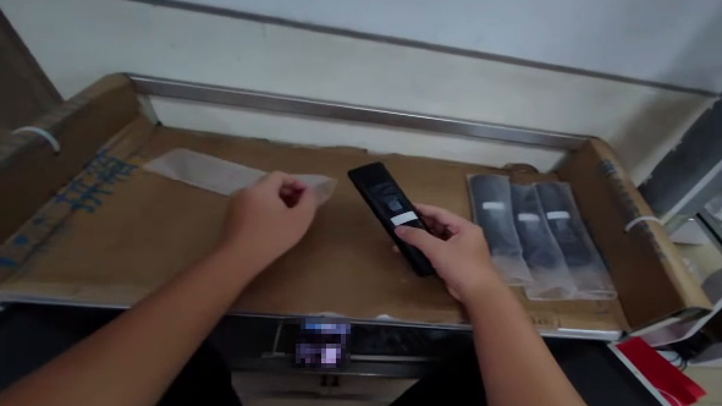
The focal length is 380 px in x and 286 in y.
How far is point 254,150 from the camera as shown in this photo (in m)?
0.591

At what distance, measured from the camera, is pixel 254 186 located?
391 millimetres

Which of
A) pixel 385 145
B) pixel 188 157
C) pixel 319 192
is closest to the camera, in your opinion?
pixel 319 192

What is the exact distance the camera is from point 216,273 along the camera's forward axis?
13.08 inches

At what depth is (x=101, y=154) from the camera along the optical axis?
0.483 m

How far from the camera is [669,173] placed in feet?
1.318

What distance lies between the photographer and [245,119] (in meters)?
0.560

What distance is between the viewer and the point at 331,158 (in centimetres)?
58.8

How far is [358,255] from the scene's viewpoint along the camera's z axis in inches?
17.15

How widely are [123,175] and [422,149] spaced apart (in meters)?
0.378

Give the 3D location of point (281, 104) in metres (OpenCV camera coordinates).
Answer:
(-0.098, -0.165, 0.528)

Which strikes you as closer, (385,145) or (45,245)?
(45,245)

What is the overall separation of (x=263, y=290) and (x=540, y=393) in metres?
0.271

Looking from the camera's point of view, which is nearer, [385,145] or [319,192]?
[319,192]

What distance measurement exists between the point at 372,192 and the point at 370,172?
30 mm

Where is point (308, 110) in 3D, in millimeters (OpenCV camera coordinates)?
(-65, -160, 532)

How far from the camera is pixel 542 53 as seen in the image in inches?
17.31

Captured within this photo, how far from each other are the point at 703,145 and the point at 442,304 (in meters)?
0.347

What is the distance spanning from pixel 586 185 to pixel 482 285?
0.277 m

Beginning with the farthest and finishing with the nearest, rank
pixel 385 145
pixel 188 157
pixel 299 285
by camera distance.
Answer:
pixel 385 145, pixel 188 157, pixel 299 285

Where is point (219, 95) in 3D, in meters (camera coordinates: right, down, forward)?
(-0.173, -0.177, 0.529)

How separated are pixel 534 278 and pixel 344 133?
0.355 meters
